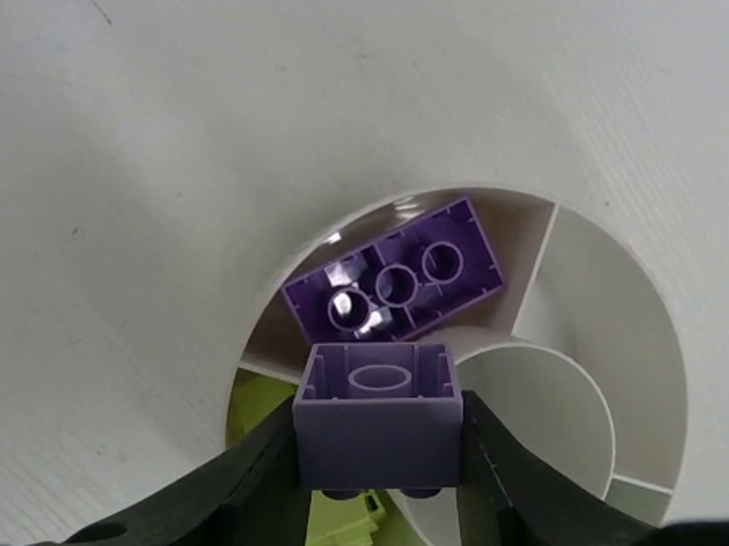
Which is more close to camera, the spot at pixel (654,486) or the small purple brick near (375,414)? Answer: the small purple brick near (375,414)
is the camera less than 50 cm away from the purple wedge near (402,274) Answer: yes
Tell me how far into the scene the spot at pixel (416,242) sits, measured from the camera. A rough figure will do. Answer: 19 cm
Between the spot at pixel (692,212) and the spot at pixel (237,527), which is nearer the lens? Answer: the spot at pixel (237,527)
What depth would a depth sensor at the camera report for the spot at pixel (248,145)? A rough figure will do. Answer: 27 cm
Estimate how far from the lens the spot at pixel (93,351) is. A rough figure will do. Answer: 26 cm
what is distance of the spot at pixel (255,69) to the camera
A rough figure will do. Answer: 27 cm
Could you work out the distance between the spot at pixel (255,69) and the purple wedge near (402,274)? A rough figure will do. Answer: 12 cm
